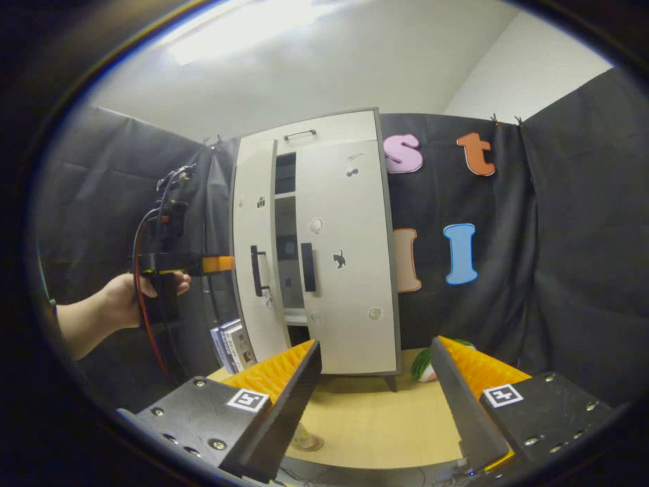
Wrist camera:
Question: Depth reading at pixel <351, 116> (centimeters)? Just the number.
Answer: 63.6

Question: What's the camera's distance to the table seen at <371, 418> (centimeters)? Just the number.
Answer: 46.6

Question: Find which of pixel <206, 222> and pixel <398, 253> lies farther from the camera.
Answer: pixel <206, 222>

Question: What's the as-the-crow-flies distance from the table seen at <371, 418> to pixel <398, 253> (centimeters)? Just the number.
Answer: 75.5

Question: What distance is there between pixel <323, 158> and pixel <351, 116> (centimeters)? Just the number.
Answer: 21.4

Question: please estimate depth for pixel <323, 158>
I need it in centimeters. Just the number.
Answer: 63.0

